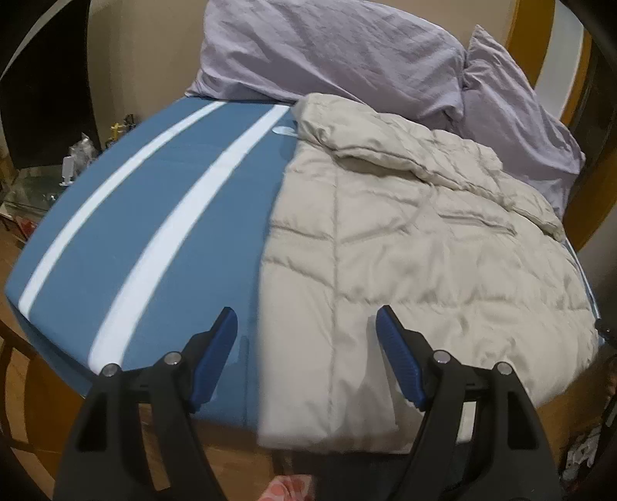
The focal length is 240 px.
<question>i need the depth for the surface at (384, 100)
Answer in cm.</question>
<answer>40.6</answer>
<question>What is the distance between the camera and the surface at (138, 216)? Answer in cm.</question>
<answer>18.1</answer>
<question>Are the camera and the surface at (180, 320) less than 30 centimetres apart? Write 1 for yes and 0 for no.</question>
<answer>1</answer>
